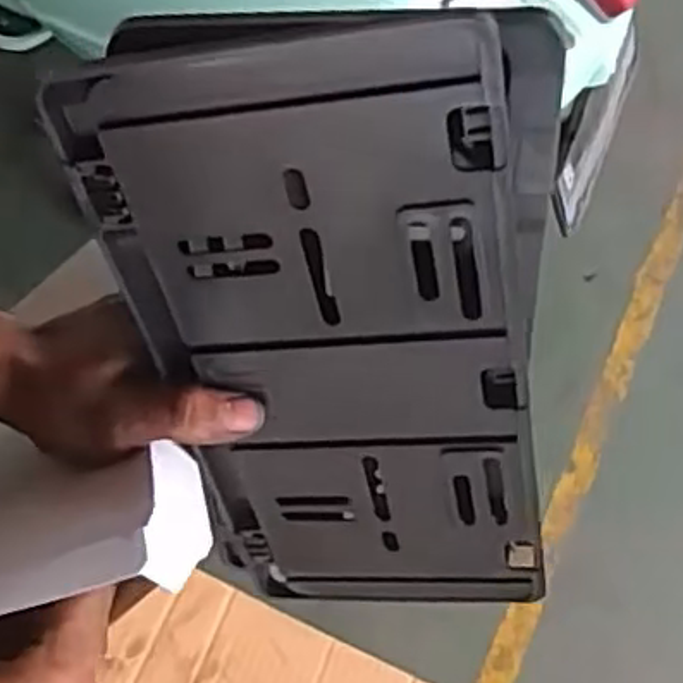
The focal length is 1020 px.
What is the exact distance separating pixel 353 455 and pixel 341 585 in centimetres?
9.9

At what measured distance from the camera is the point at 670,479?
1.538 m

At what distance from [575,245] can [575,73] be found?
19.97 inches

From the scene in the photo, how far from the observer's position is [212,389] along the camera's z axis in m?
0.389

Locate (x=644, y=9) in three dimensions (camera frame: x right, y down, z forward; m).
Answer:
(0.466, -0.511, 1.636)

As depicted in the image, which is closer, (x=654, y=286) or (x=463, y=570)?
(x=463, y=570)

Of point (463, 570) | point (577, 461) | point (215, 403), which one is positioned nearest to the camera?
point (215, 403)

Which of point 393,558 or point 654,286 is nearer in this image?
point 393,558

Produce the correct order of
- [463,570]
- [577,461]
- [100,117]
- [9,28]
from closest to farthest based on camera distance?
[100,117]
[463,570]
[9,28]
[577,461]

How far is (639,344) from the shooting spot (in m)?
1.554

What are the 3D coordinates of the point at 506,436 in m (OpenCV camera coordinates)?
(0.063, 0.036, 0.392)

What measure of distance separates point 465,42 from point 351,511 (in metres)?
0.220

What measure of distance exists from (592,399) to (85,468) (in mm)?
1217

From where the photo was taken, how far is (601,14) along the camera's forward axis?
1.036 metres

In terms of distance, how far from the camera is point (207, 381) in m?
0.389

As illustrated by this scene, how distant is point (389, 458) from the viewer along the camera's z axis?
41.0cm

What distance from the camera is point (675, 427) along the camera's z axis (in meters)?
1.547

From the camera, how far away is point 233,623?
73.5cm

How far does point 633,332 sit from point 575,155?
42.6 centimetres

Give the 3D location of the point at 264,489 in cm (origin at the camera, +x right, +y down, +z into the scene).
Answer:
(-3.4, 6.4, 43.8)

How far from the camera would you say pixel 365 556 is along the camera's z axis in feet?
1.506

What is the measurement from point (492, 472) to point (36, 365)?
190 millimetres

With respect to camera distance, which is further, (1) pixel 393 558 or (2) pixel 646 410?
(2) pixel 646 410
